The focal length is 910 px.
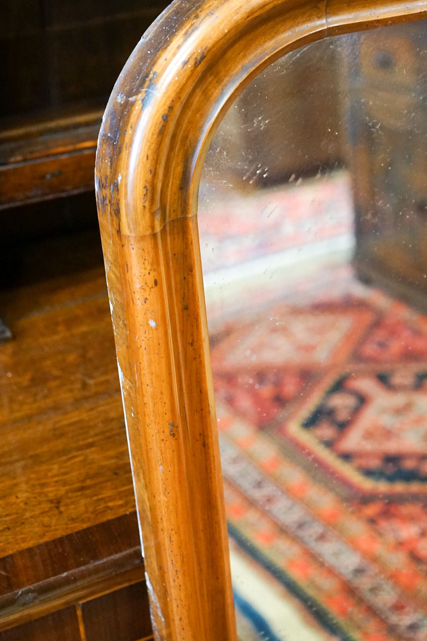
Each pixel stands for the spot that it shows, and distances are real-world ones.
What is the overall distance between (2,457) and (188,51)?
739 millimetres

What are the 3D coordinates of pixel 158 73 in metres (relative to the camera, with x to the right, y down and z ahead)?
(-0.03, -0.11, 0.42)

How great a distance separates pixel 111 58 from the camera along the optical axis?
62.9 inches

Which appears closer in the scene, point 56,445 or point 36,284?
point 56,445

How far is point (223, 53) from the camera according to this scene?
0.42m

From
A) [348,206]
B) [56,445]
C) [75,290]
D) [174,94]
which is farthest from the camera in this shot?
[75,290]

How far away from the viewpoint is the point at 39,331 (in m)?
1.34

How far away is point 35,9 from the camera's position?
1.51 m

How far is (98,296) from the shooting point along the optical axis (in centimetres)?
144

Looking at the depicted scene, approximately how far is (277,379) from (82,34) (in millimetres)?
1184

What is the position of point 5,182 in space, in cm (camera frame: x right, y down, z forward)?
(-31, -20, 133)

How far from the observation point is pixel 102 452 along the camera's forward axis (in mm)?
1057

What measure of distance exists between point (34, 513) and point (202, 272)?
559mm

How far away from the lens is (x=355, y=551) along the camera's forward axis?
0.62 meters

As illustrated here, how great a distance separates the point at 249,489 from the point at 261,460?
20 mm

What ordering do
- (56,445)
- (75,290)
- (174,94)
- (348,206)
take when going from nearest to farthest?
(174,94) < (348,206) < (56,445) < (75,290)

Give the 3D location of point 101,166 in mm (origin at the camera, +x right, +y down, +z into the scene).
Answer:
(-55, -76, 443)

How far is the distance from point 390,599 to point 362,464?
115 millimetres

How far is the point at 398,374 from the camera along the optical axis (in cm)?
60

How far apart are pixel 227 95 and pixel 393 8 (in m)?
0.10

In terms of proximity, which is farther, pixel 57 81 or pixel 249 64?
pixel 57 81

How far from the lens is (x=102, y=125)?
0.45 meters
